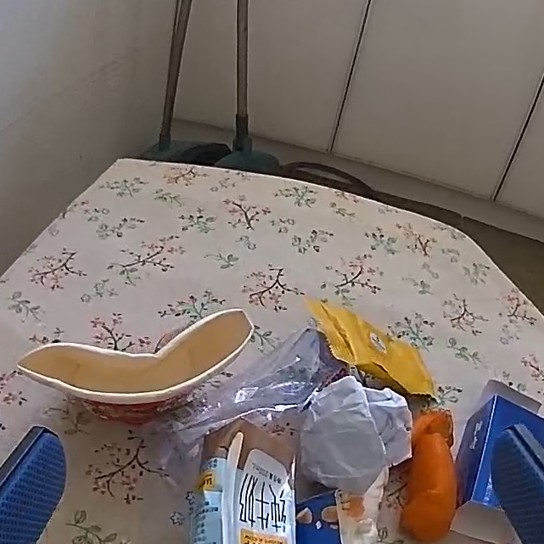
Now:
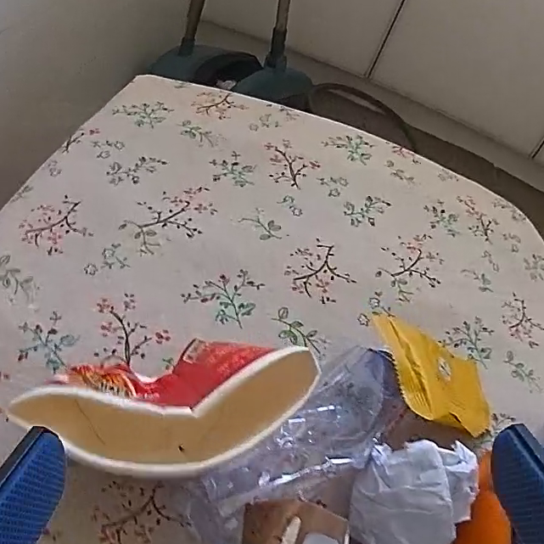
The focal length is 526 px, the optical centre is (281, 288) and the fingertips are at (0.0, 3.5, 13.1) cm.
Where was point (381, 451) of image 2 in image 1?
[315, 394]
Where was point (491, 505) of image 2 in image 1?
[431, 443]
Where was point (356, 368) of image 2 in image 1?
[301, 349]
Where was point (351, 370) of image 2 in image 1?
[298, 353]
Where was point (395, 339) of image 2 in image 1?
[322, 313]
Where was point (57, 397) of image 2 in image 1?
[56, 354]
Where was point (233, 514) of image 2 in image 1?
[194, 443]
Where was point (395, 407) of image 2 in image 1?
[334, 372]
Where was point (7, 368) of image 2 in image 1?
[20, 367]
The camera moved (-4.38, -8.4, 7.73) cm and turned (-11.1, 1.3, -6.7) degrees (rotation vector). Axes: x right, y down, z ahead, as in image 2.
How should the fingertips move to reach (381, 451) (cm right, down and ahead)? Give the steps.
Match in image 1: (315, 394)
Lens distortion: small
With the camera's turn undone = (315, 394) rotated by (11.1, -1.3, 6.7) degrees = (296, 293)
Parallax in y = 293 − 451 = -158 px
Pixels from centre = 293 − 288 = 5 px
Depth = (focal length × move down − pixels from centre × move ahead) ÷ parallax = (526 × (-8.4) − 5 × 7.73) ÷ (-158) = (-4418.4 − 38.65) ÷ (-158) = -4457.05 ÷ (-158) = 28.2 cm
Right of the camera ≈ 5.6 cm
Down from the camera ≈ 9.2 cm
Offset = (right, down, depth) − fingertips = (5.6, 9.2, 28.2) − (0.0, 3.5, 13.1) = (5.6, 5.7, 15.1) cm
Is that point where the fingertips would close? no
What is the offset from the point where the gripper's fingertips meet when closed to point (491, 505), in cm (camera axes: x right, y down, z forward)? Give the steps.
Match in image 1: (431, 443)
Lens distortion: too large to triangulate
Depth ≈ 29.1 cm
Right of the camera ≈ 13.2 cm
Down from the camera ≈ 13.6 cm
Offset = (right, down, depth) − fingertips = (13.2, 13.6, 29.1) − (0.0, 3.5, 13.1) = (13.2, 10.1, 16.0) cm
Is that point where the fingertips would close? no
